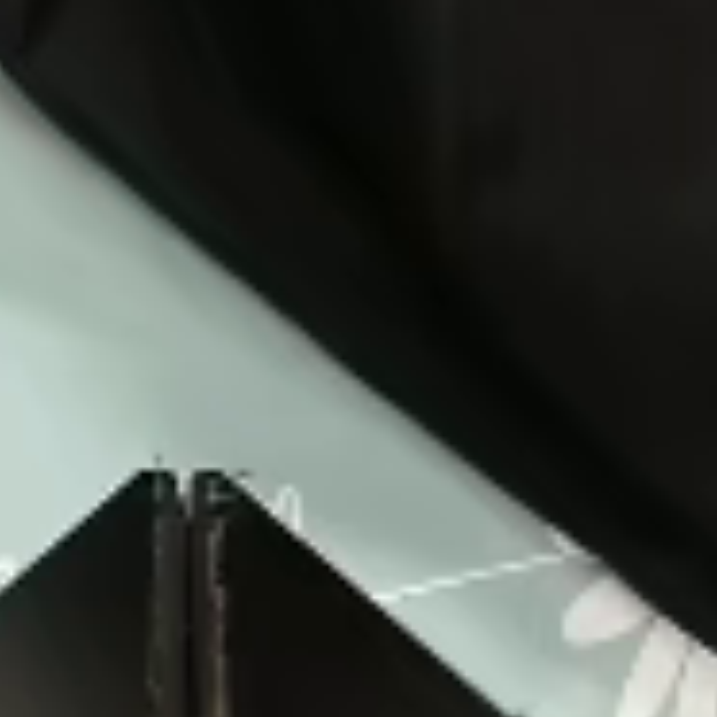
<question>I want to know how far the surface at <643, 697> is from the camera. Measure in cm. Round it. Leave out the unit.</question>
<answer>43</answer>
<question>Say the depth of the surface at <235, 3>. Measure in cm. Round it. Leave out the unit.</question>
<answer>35</answer>
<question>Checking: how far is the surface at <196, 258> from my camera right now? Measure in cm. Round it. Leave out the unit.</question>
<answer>36</answer>
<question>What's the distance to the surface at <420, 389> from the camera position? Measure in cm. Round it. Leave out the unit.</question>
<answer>39</answer>
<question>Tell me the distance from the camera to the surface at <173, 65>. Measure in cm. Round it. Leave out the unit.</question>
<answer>35</answer>
